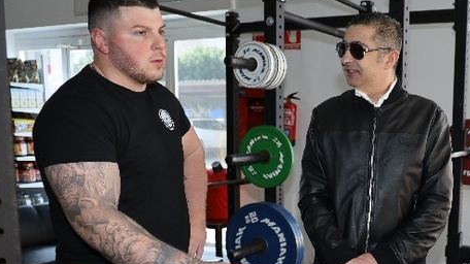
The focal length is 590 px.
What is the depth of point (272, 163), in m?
2.32
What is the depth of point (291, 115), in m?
4.29
